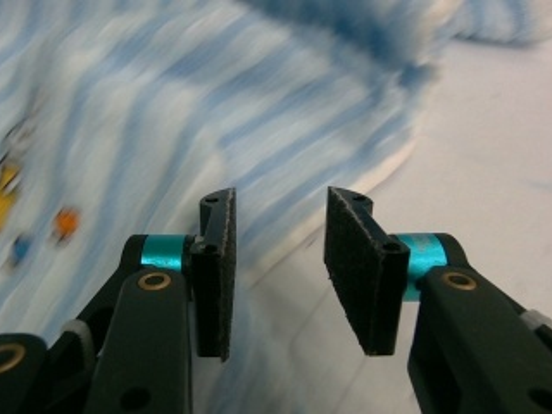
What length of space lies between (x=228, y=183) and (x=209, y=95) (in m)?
0.045

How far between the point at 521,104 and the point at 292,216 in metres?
0.126

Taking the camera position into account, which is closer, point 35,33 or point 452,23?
point 35,33

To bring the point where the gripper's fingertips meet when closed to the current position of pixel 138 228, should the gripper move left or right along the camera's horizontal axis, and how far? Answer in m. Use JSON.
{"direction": "left", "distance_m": 0.038}

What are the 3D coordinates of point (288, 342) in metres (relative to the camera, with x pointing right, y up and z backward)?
(0.004, -0.040, -0.110)

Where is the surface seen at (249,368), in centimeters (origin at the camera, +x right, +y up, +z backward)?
(-0.8, -4.5, -10.5)

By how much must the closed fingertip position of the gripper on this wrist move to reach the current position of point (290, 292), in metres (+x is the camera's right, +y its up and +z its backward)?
(0.006, -0.020, -0.005)

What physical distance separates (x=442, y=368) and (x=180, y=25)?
0.166 m

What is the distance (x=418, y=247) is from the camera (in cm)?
8.0

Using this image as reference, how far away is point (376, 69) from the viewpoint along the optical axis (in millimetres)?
176

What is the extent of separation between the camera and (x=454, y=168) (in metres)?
0.154

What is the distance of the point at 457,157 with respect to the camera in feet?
0.516

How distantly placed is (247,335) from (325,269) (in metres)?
0.033

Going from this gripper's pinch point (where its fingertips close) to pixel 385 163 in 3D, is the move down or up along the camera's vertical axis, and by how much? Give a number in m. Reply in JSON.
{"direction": "up", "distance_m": 0.024}

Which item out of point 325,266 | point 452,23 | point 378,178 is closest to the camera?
point 325,266

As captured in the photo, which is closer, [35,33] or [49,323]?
[49,323]

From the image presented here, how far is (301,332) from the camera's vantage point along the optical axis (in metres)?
0.113

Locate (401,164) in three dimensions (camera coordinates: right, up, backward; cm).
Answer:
(4.8, 1.6, -15.1)

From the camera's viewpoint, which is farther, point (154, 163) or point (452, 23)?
point (452, 23)

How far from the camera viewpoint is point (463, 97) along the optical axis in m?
0.176

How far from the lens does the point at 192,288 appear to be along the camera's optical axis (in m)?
0.073

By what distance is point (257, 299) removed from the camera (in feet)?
0.379

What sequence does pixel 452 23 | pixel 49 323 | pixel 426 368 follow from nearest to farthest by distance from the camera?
pixel 426 368 → pixel 49 323 → pixel 452 23

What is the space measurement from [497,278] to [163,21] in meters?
0.170

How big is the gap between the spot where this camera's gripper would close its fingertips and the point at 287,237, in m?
0.016

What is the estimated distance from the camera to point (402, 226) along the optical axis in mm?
137

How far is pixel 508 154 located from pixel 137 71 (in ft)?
0.517
